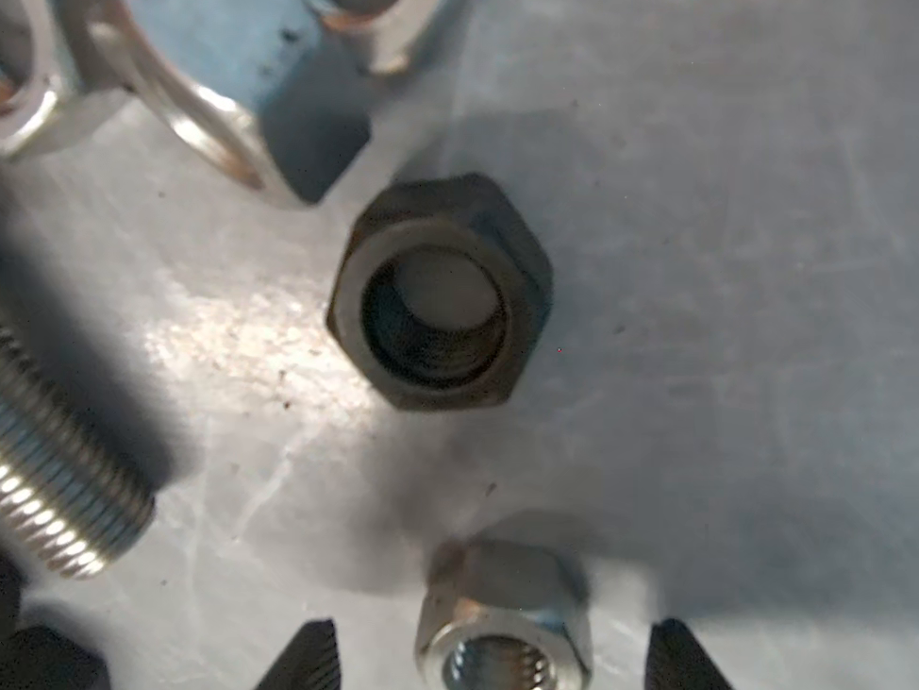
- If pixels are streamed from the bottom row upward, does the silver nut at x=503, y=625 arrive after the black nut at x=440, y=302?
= no
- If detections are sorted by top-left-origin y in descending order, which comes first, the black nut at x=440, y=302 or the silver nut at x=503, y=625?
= the silver nut
